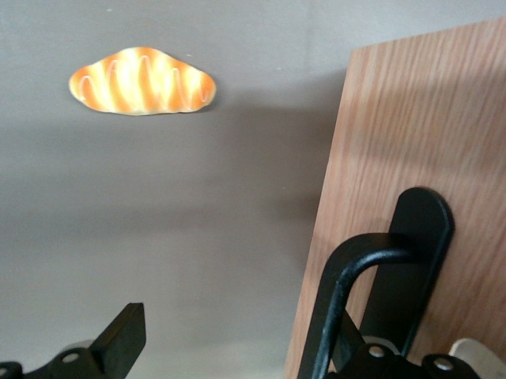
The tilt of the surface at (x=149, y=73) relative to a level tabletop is 13°.
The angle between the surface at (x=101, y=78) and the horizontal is 19°.
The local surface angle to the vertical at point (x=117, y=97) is 73°.
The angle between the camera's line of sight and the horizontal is 69°.
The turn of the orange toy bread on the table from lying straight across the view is 1°.
